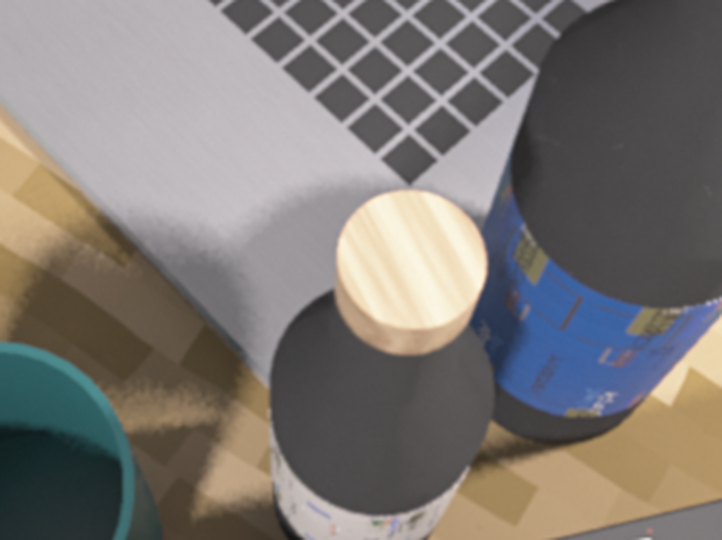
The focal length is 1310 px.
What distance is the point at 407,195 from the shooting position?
0.275 metres

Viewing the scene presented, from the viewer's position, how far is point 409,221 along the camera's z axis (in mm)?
273

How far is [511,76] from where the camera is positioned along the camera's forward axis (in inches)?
21.08

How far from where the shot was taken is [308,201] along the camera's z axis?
0.512 metres

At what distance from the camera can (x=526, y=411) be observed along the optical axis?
467 mm
